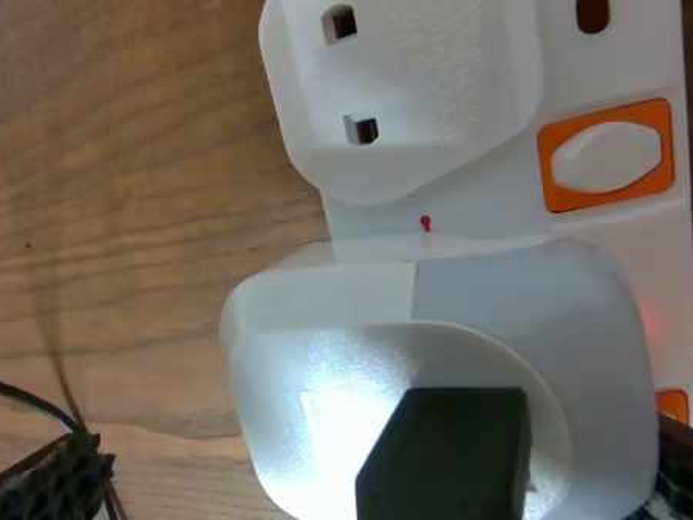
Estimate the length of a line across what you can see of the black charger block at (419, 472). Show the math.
True size ≈ 1.9 cm
Edges: (359, 472), (528, 472)
Size in pixels = 528 - 359 = 169 px
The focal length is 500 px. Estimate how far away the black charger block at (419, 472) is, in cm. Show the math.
Distance = focal length * true size / size in pixels = 500 * 1.9 / 169 = 5.6 cm
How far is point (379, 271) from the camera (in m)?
0.079
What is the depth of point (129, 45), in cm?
13.7
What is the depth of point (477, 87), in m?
0.082
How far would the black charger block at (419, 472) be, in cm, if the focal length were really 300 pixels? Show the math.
Distance = focal length * true size / size in pixels = 300 * 1.9 / 169 = 3.4 cm
